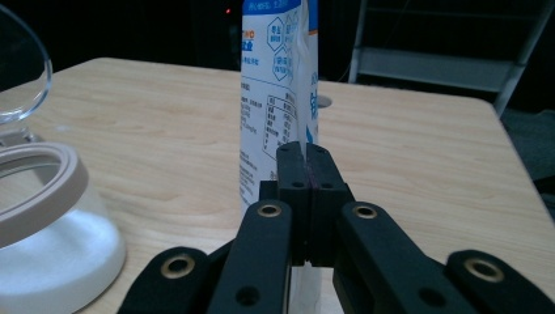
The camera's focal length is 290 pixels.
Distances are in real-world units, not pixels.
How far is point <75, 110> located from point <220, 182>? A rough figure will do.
Approximately 31 cm
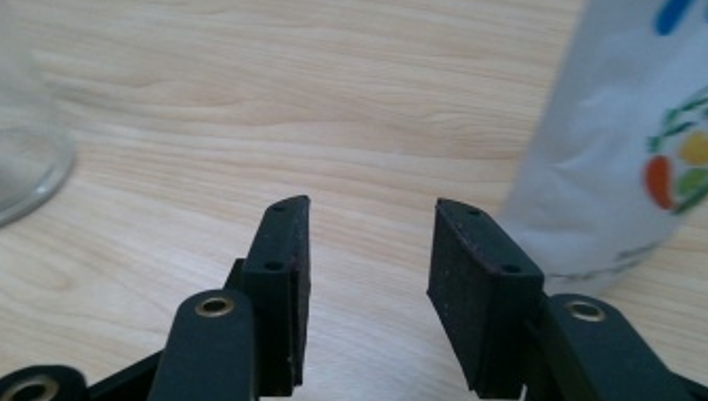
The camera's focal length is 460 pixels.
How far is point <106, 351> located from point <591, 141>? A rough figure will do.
Approximately 15 cm
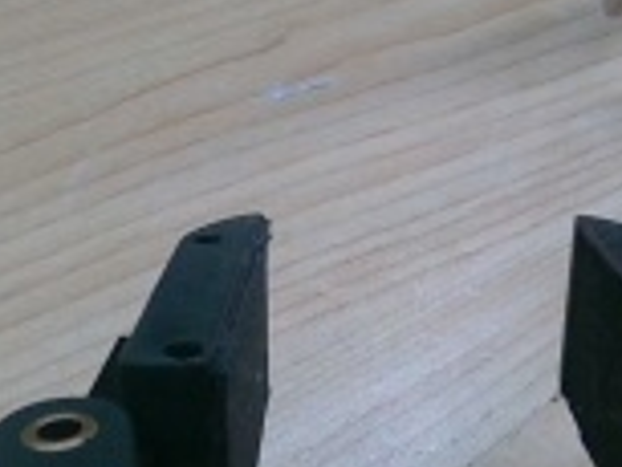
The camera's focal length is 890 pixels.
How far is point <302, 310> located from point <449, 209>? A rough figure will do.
Approximately 4 cm
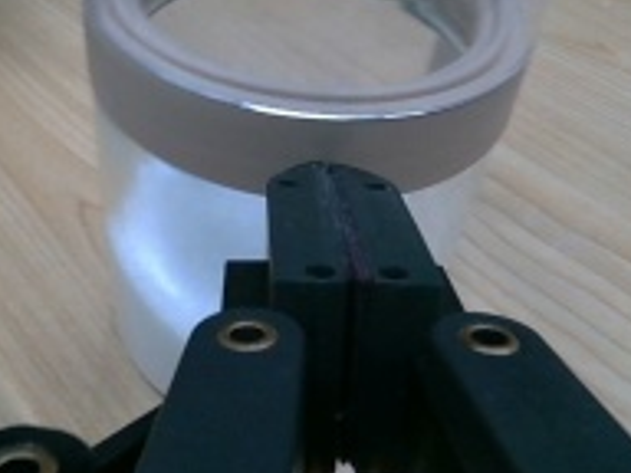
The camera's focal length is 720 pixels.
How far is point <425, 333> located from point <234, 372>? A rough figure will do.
Approximately 2 cm
